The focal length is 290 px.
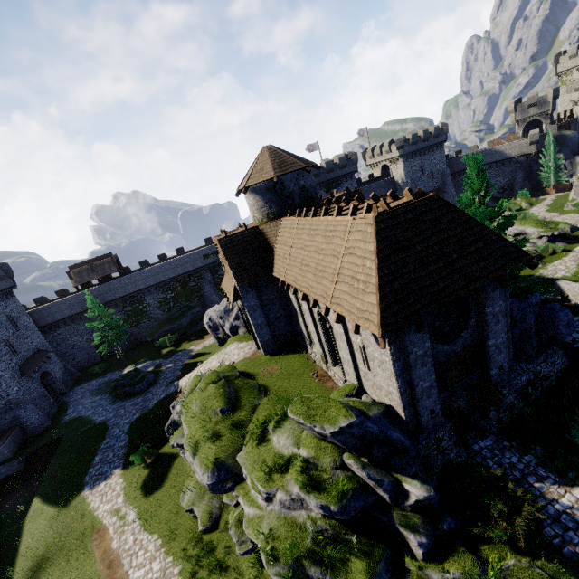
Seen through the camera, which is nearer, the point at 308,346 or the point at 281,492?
the point at 281,492

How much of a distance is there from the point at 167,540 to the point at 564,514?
699 inches

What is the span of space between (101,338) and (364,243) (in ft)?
120

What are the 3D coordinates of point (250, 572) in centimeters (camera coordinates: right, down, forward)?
(-174, 1247, 1277)

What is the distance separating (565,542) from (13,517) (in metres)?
36.7

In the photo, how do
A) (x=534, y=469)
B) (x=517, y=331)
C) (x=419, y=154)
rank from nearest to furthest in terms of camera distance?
1. (x=534, y=469)
2. (x=517, y=331)
3. (x=419, y=154)

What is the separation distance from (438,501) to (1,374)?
38651 millimetres

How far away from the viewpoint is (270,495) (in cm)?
1155

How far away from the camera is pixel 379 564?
948 cm

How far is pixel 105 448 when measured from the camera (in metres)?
24.0

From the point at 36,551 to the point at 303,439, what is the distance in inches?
774

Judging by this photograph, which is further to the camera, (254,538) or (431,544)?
(254,538)

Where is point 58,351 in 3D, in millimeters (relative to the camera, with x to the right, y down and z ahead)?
(-33809, 9064, 42344)

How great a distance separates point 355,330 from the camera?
35.4 feet

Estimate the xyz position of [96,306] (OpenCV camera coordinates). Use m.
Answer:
(-23.71, 2.05, 35.53)

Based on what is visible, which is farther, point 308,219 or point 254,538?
point 308,219

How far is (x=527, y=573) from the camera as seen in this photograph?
8.62m

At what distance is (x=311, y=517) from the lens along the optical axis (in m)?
10.8

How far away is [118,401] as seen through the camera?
30.2 metres

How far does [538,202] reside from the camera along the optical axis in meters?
42.5

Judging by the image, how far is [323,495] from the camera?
33.5 feet

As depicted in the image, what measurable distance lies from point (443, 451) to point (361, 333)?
579 cm

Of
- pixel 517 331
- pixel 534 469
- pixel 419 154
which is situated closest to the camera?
pixel 534 469
